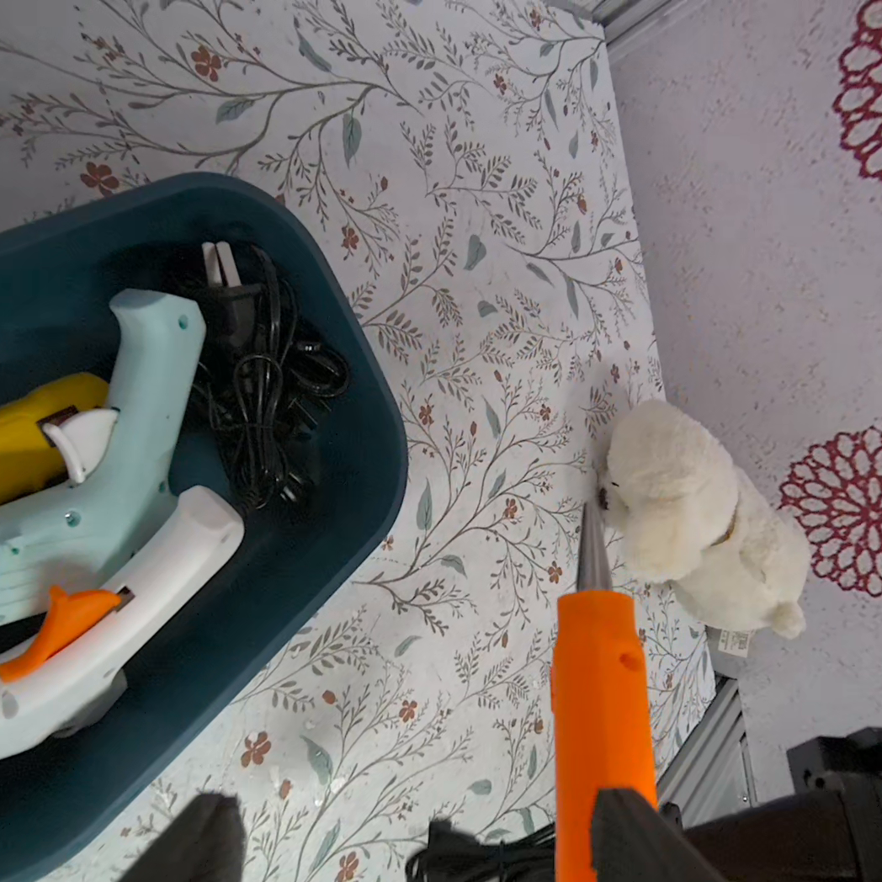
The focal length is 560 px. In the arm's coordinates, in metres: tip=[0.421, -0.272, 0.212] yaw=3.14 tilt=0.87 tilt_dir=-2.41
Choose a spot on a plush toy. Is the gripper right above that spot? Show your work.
Plush toy: at (693, 516)
Spot straight below the gripper: (122, 651)
Offset right in the picture ≈ 0.395 m
Offset up in the picture ≈ 0.062 m
Picture right, in the arm's axes = (cos(yaw), sin(yaw)) = (cos(3.14), sin(3.14)) = (-1.000, 0.002)
Picture up, in the arm's axes = (-sin(yaw), cos(yaw)) = (-0.002, -1.000)
Move = offset right * picture right + offset up * picture up = 0.395 * (-1.000, 0.002) + 0.062 * (-0.002, -1.000) = (-0.395, -0.061) m
Goal = tip + move = (0.421, -0.272) + (-0.395, -0.061) = (0.026, -0.333) m
Distance to move = sqrt((-0.395)^2 + (-0.061)^2) = 0.400 m
Lined up (within 0.02 m)? 0.400 >= 0.02, so no
